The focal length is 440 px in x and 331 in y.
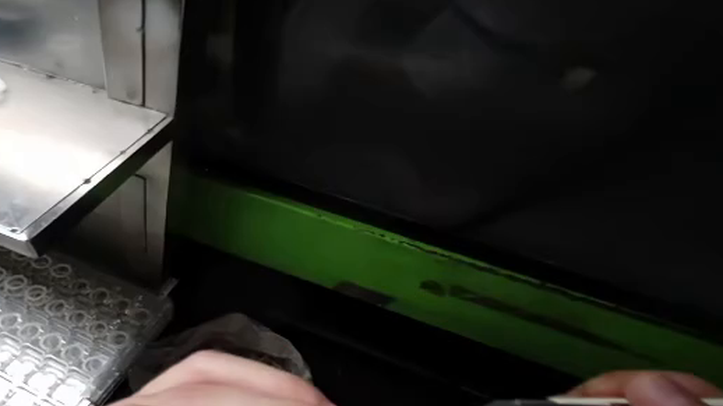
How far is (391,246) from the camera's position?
1.894ft

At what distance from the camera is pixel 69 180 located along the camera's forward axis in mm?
208

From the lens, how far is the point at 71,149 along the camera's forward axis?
22.7 cm

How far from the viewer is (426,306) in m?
0.68

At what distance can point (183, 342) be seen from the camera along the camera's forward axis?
802 mm

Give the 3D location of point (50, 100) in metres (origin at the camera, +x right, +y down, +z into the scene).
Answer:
(-0.205, -0.097, 0.258)

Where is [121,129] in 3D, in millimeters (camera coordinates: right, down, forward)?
(-149, -66, 256)

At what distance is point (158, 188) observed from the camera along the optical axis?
13.64 inches

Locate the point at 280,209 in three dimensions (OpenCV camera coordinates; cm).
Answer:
(-9.8, 1.0, 55.9)

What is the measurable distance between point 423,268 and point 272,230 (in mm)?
199

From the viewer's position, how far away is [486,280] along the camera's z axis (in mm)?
602

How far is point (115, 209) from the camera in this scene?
0.39m

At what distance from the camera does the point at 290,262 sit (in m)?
0.65
